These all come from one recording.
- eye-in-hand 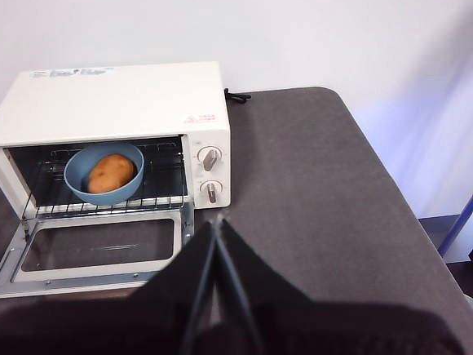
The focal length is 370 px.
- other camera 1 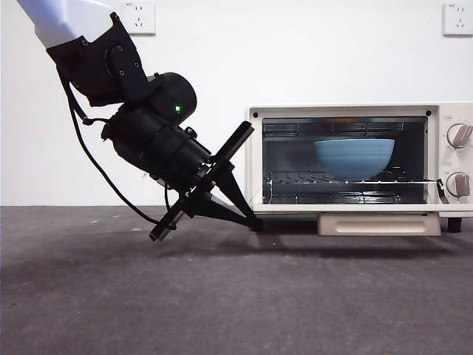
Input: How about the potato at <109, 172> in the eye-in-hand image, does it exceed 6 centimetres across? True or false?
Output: true
